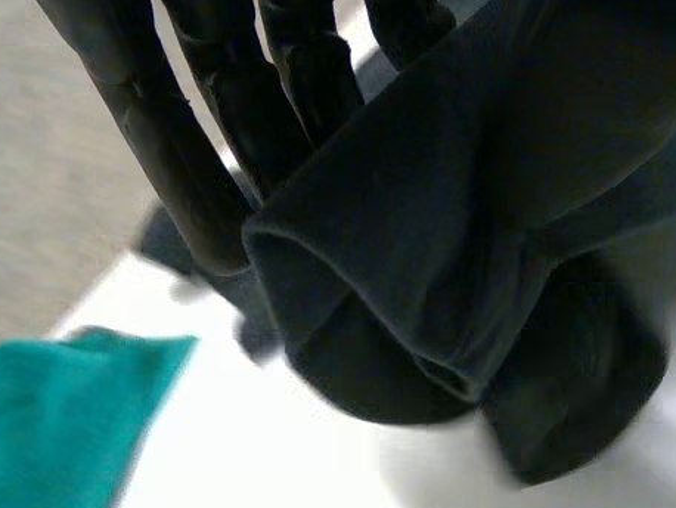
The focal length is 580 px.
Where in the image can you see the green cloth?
(12,465)

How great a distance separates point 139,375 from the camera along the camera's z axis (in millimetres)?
409

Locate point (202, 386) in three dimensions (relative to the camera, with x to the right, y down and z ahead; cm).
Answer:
(-8.6, 8.5, 37.8)

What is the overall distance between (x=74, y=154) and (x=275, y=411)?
503 mm

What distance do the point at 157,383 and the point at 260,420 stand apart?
110 millimetres

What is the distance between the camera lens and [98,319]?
63.0cm

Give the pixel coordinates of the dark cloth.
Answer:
(453, 214)

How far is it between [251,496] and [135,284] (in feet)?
1.125

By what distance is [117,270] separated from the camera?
0.730m

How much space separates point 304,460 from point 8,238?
0.543 metres

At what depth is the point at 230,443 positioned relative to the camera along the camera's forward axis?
0.331 metres

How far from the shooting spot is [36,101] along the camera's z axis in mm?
668

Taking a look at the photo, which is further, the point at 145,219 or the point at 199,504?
the point at 145,219

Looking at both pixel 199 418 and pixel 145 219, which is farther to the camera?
pixel 145 219

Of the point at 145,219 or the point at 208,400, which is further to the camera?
the point at 145,219

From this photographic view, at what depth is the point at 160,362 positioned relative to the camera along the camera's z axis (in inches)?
16.27

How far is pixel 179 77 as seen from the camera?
72.6cm

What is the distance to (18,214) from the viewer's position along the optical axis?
686 mm

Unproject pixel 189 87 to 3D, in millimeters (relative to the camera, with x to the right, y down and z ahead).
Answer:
(-182, -206, 735)
